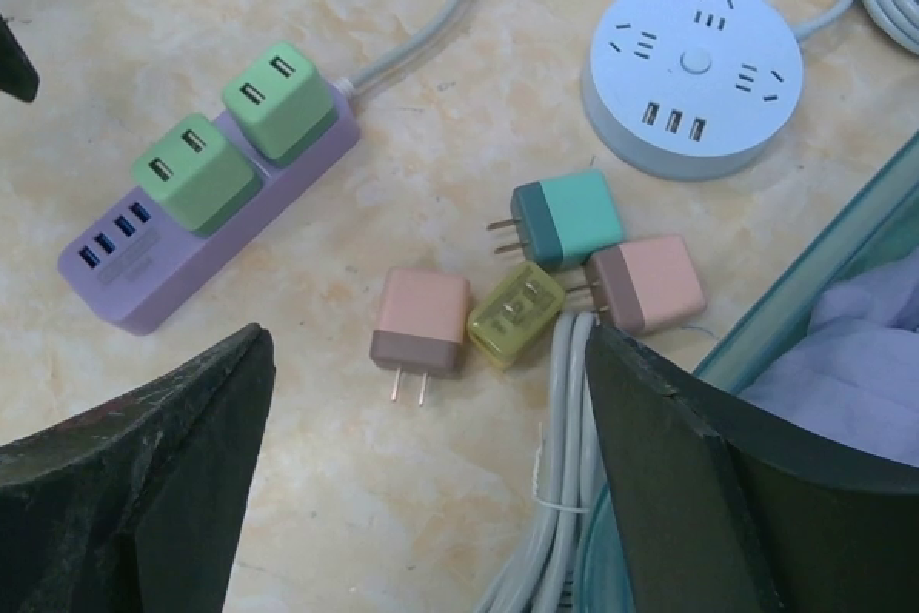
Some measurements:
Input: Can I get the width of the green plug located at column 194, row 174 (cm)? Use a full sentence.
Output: Edge to edge, the green plug located at column 194, row 174 spans 4.6cm.
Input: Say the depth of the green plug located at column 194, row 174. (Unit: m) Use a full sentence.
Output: The distance between the lens and the green plug located at column 194, row 174 is 0.276m.
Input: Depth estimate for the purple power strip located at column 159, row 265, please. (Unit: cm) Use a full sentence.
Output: The purple power strip located at column 159, row 265 has a depth from the camera of 31.2cm.
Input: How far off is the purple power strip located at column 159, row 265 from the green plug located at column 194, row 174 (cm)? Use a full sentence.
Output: Taking depth into account, the green plug located at column 194, row 174 and the purple power strip located at column 159, row 265 are 6.1cm apart.
